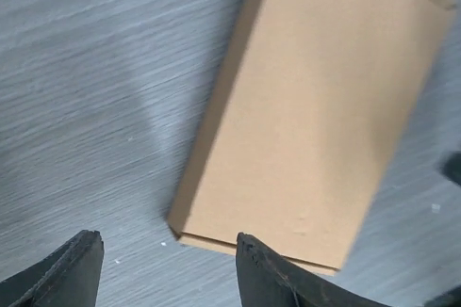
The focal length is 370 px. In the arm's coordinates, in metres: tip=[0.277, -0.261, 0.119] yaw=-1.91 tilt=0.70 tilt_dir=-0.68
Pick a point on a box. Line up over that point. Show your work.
Box: at (336, 45)
Spot straight below the gripper: (126, 187)
Gap right in the picture ~ 0.126 m
Gap up in the picture ~ 0.090 m
Picture right, in the arm's axes = (cos(yaw), sin(yaw)) = (cos(-1.91), sin(-1.91)) = (-0.333, -0.943)
Picture up, in the arm's axes = (-sin(yaw), cos(yaw)) = (0.943, -0.333)
Move = gap right * picture right + gap up * picture up = 0.126 * (-0.333, -0.943) + 0.090 * (0.943, -0.333) = (0.043, -0.149) m
Target = tip + move = (0.277, -0.261) + (0.043, -0.149) = (0.320, -0.410) m
Length of the move = sqrt(0.043**2 + (-0.149)**2) = 0.155 m
Lined up before the move (within 0.02 m)? 0.155 >= 0.02, so no
